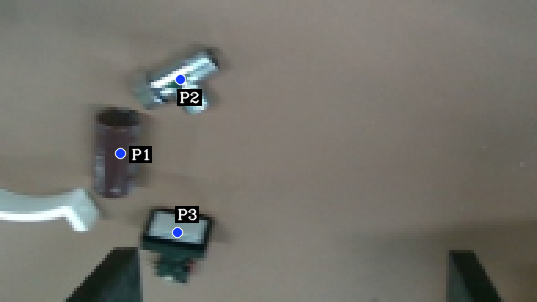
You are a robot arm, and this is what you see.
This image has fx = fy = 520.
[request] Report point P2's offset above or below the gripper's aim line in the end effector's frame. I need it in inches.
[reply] 1.9 inches up
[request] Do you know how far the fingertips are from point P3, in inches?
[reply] approx. 10.2 inches
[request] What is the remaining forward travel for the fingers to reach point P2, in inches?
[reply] approx. 7.6 inches
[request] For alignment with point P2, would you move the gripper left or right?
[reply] left
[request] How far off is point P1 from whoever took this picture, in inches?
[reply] approx. 14.5 inches
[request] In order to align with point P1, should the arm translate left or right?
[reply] left
